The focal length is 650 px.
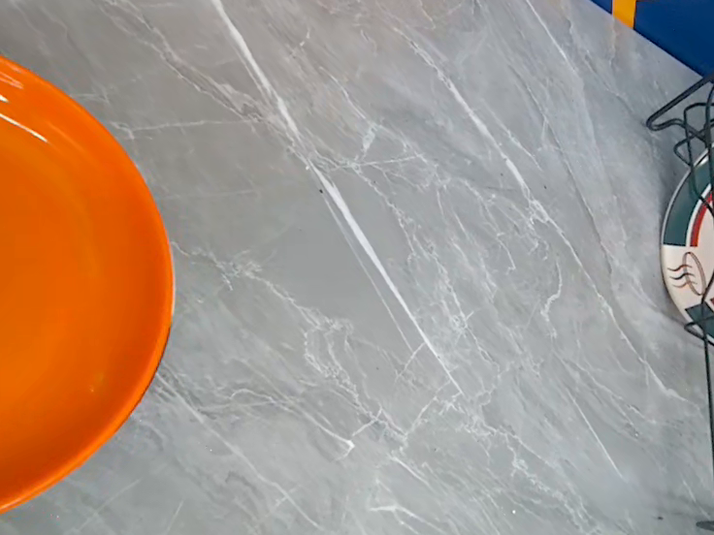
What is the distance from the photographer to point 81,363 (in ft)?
0.80

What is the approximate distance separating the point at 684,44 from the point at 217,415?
1.765 feet

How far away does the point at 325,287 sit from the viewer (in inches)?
12.66

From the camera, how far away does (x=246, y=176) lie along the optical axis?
32.1 centimetres

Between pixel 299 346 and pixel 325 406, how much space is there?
0.093ft

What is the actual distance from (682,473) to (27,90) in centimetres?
40.7

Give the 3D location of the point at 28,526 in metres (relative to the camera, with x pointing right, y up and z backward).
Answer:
(-0.110, -0.084, -0.243)

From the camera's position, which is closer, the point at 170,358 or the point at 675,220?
the point at 170,358

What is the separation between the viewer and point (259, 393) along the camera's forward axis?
291 millimetres

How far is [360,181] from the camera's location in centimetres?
35.0

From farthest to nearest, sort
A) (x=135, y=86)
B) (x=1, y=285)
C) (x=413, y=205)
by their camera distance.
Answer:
(x=413, y=205), (x=135, y=86), (x=1, y=285)

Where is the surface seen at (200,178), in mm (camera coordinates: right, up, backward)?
(-67, 37, -310)

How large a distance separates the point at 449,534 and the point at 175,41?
0.835 feet

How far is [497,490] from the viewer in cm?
33.0

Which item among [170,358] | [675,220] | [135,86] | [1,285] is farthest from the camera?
[675,220]

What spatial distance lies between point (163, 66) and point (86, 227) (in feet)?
0.30

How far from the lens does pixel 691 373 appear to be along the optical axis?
437 mm

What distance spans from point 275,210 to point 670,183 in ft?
1.11

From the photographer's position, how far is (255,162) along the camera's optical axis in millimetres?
325

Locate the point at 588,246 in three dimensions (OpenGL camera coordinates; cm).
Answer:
(15.7, 1.3, -42.3)

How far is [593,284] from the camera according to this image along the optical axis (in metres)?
0.41

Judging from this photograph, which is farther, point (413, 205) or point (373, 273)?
point (413, 205)
